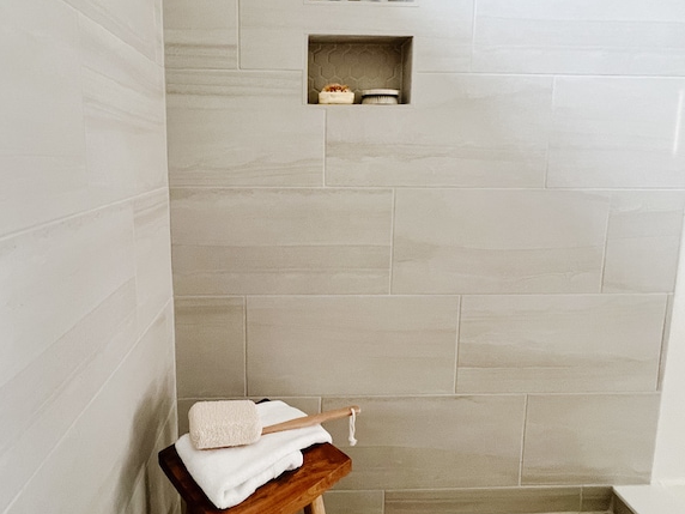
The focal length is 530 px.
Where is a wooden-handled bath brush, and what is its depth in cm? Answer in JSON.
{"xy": [248, 423], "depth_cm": 112.3}
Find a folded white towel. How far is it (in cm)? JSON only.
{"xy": [250, 459], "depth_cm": 108.5}
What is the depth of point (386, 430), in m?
1.530
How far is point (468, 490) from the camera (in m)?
1.571
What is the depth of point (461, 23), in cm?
137.7
